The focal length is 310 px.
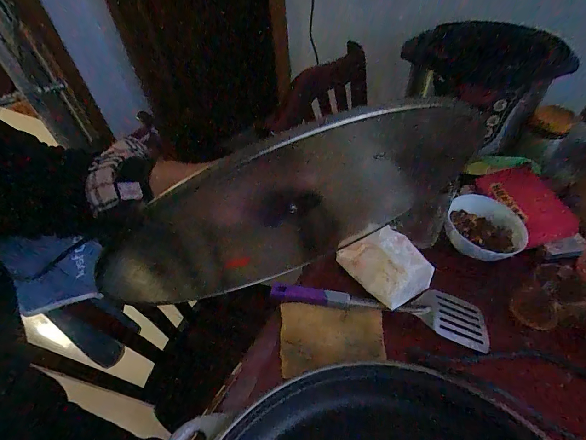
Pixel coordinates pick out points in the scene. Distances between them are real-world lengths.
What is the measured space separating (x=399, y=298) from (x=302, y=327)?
151mm

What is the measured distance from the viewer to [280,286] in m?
0.49

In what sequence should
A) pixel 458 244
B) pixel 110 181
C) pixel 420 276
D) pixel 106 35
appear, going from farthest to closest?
1. pixel 458 244
2. pixel 420 276
3. pixel 110 181
4. pixel 106 35

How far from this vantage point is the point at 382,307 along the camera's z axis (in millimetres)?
469

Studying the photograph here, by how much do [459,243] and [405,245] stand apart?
0.10m

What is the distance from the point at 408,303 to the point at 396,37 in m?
0.39

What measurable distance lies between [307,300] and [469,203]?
33.3 centimetres

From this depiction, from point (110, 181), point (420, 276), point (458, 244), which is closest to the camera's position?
point (110, 181)

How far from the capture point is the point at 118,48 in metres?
0.23

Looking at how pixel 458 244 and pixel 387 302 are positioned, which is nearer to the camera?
pixel 387 302

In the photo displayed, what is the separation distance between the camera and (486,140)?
437 mm

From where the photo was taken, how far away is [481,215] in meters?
0.56

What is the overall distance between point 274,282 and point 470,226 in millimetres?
352

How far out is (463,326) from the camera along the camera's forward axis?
0.46 meters

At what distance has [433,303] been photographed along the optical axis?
465 millimetres

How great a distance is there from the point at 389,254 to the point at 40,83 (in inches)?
17.56

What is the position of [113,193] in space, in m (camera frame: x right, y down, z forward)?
(-0.184, -0.027, 0.322)

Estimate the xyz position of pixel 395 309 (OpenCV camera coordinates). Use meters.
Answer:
(0.152, 0.133, 0.465)

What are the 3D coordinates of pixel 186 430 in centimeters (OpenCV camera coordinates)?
(-10.3, 20.3, 30.3)

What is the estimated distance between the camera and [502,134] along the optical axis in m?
0.45

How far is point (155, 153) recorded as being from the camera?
29.5 cm

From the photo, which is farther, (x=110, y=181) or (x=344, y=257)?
(x=344, y=257)
